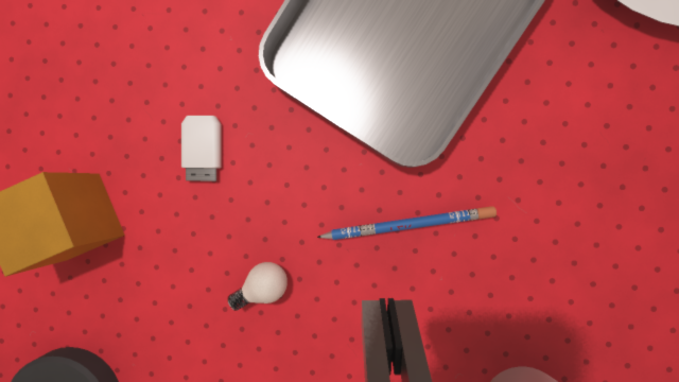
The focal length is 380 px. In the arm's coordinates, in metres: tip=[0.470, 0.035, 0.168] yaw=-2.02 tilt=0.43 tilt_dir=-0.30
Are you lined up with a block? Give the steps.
Block: pixel (54, 220)
Going straight down, the gripper lands at: (375, 233)
Gap right in the image ≈ -0.219 m
Gap up in the image ≈ 0.017 m
Image right, in the arm's axes = (cos(yaw), sin(yaw)) = (cos(-2.02), sin(-2.02)) = (-0.434, -0.901)
Image up, in the arm's axes = (-sin(yaw), cos(yaw)) = (0.901, -0.434)
Move = gap right × image right + gap up × image up = -0.219 × (-0.434, -0.901) + 0.017 × (0.901, -0.434) = (0.110, 0.190) m
New position = tip + move = (0.470, 0.035) + (0.110, 0.190) = (0.580, 0.225) m
Distance to move = √(0.110² + 0.190²) = 0.220 m
Lined up (within 0.02 m)? 0.220 ≥ 0.02, so no
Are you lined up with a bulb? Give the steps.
Bulb: pixel (260, 287)
Going straight down, the gripper lands at: (375, 233)
Gap right in the image ≈ -0.084 m
Gap up in the image ≈ -0.035 m
Image right, in the arm's axes = (cos(yaw), sin(yaw)) = (cos(-2.02), sin(-2.02)) = (-0.434, -0.901)
Image up, in the arm's axes = (-sin(yaw), cos(yaw)) = (0.901, -0.434)
Move = gap right × image right + gap up × image up = -0.084 × (-0.434, -0.901) + (-0.035) × (0.901, -0.434) = (0.005, 0.091) m
New position = tip + move = (0.470, 0.035) + (0.005, 0.091) = (0.475, 0.126) m
Distance to move = √(0.005² + 0.091²) = 0.091 m
Lined up (within 0.02 m)? 0.091 ≥ 0.02, so no
